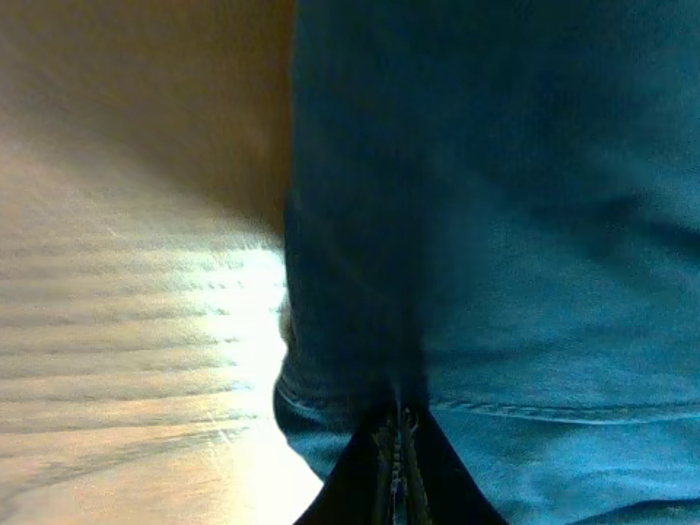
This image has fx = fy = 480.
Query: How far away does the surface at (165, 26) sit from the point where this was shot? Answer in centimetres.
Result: 8.7 centimetres
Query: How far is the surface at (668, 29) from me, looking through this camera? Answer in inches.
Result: 3.3 inches
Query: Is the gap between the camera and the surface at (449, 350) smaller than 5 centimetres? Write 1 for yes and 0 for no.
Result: 0
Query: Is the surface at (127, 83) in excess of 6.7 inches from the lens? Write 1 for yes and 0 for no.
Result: 0
